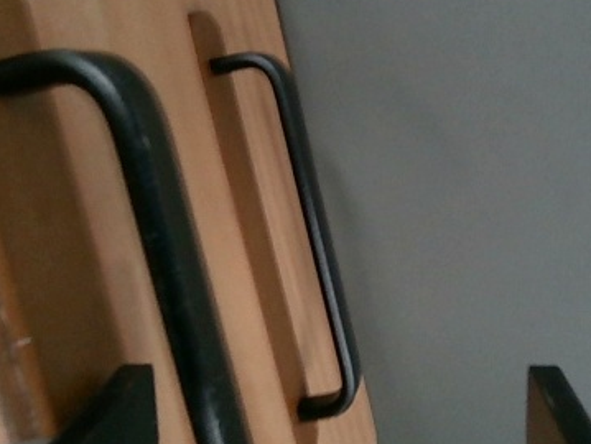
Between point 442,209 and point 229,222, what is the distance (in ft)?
0.57

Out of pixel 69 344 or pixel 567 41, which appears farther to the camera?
pixel 567 41

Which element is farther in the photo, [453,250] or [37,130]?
[453,250]

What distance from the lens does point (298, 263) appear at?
0.32 metres

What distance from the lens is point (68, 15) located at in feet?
0.60

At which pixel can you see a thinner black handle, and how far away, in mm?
[318, 229], 284 mm

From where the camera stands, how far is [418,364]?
1.365ft

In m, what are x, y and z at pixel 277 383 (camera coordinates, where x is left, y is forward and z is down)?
(0.006, 0.271, 0.066)

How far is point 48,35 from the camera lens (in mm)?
173

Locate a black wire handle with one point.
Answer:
[176,275]

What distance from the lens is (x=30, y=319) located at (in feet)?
0.49

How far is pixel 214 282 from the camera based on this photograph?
0.769 feet

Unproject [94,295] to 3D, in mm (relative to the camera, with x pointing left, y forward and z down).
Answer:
(51, 172, 18)

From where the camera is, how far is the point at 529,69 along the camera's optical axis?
1.151ft

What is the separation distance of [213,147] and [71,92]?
0.08 meters

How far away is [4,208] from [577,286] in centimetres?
32.9

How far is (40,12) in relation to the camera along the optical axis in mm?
171

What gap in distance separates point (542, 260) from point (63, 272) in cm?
29.7

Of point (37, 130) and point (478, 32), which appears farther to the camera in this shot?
point (478, 32)
